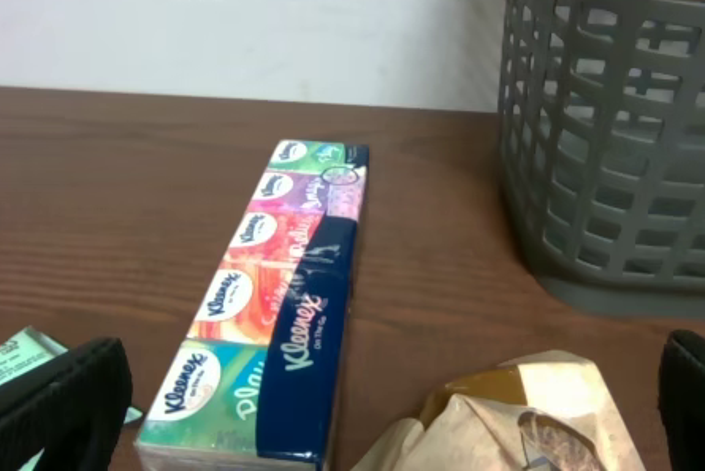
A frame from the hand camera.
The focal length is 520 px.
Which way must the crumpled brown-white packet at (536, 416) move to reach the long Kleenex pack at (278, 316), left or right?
left
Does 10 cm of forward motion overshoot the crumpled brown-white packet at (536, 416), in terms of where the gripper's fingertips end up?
yes
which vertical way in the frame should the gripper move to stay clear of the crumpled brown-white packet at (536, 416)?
up
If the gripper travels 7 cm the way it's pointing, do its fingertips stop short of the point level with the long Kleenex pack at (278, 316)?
yes
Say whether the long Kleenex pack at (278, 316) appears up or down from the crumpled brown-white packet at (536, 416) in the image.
up
